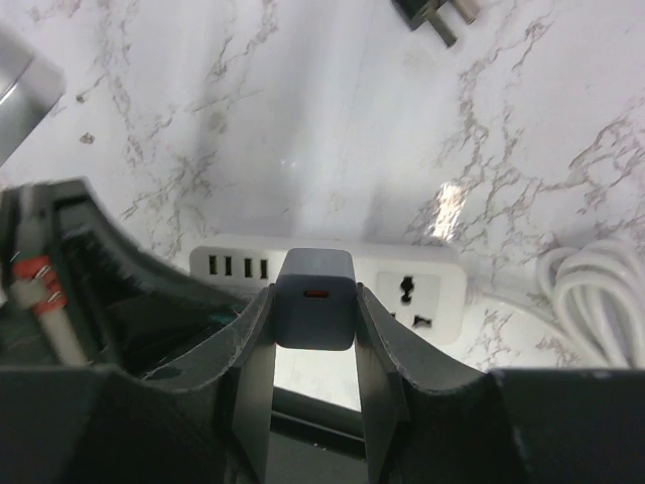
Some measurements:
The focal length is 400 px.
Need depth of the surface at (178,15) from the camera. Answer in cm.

about 23.0 cm

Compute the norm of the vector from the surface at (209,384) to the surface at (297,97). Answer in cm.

about 19.9 cm

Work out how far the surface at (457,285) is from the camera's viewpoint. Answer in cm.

about 21.0 cm

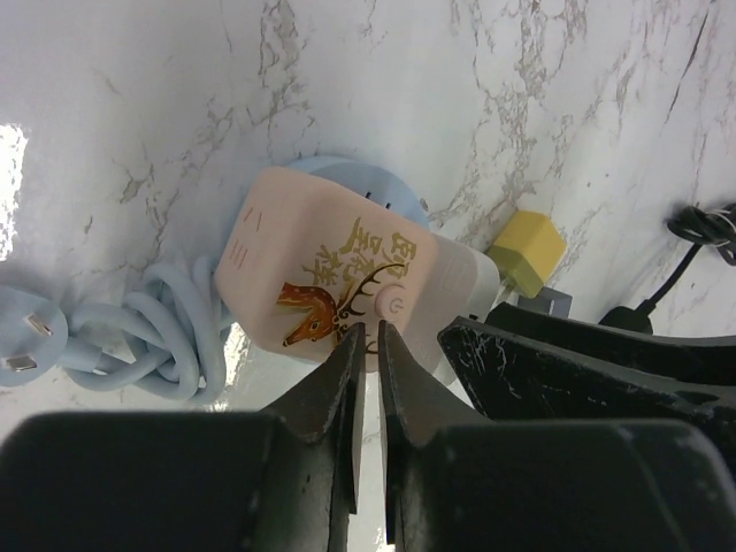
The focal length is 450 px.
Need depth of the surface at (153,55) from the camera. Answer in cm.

about 17.4 cm

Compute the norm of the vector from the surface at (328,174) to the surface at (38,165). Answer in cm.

about 11.1 cm

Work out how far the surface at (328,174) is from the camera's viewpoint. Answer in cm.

about 20.3 cm

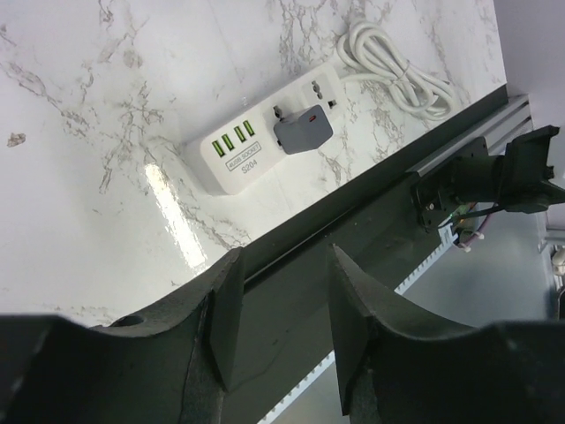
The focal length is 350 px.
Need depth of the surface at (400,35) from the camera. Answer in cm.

about 42.3 cm

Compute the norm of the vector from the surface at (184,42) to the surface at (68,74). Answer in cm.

about 8.8 cm

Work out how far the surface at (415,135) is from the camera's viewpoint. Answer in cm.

about 44.7 cm

